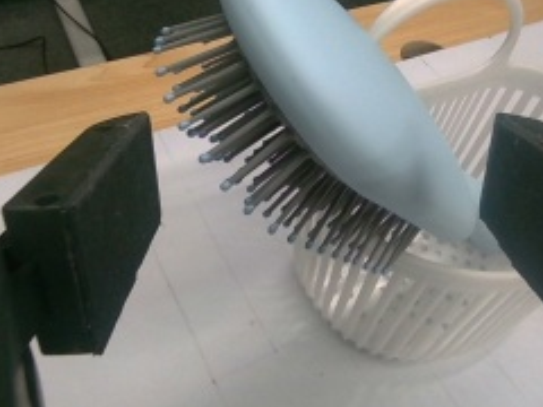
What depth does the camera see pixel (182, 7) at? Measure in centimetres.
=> 150.5 centimetres
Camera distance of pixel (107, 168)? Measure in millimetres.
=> 87 millimetres
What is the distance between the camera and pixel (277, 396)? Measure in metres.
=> 0.218 metres
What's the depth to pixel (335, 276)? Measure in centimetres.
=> 19.8 centimetres
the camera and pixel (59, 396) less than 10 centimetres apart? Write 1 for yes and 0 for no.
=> 0
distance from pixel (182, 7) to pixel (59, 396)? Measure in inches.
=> 58.2 inches
